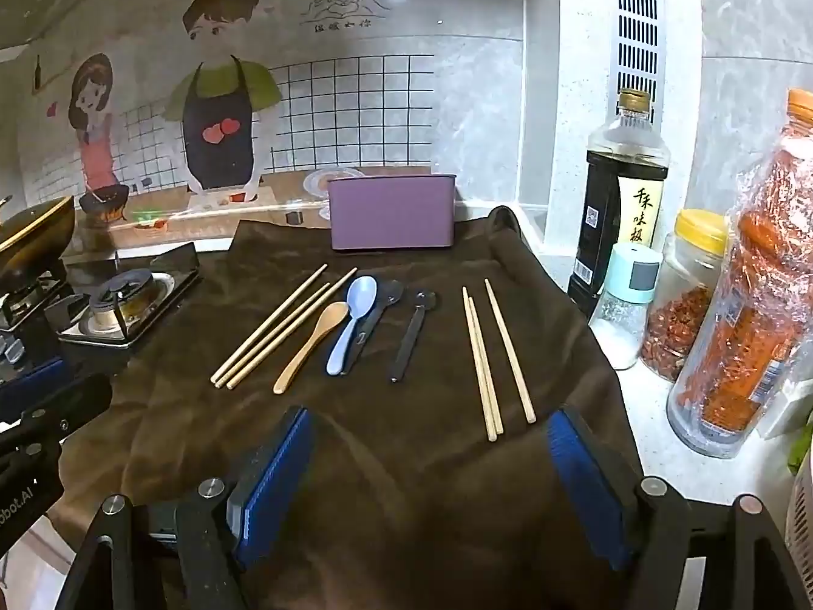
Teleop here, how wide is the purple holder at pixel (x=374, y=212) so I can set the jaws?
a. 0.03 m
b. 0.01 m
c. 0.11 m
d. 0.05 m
c.
